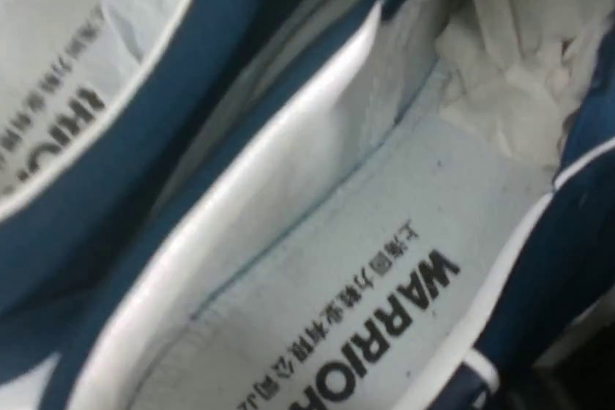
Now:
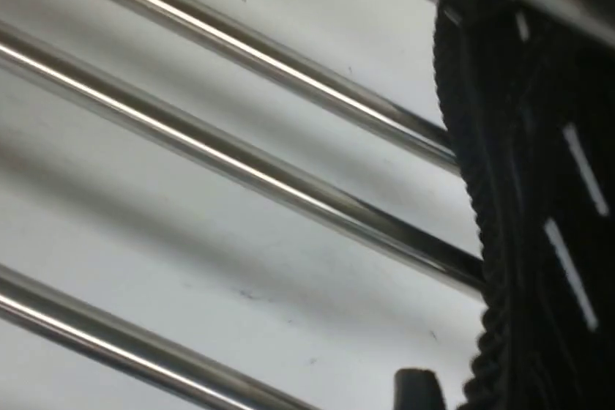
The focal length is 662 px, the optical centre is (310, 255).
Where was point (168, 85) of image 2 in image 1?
out of view
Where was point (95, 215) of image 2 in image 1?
out of view
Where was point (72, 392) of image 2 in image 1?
out of view
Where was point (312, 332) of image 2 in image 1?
out of view
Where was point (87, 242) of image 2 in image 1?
out of view
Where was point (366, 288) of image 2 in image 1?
out of view
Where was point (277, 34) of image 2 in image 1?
out of view
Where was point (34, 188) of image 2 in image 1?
out of view
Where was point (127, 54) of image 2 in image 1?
out of view
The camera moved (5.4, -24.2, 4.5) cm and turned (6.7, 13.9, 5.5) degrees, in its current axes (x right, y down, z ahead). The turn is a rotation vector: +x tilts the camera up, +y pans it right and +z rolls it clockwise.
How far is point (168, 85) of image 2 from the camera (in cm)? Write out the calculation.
Match in image 1: out of view, so can't triangulate
Estimated depth: about 25.4 cm
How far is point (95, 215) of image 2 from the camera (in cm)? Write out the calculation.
Match in image 1: out of view, so can't triangulate
Estimated depth: about 23.0 cm
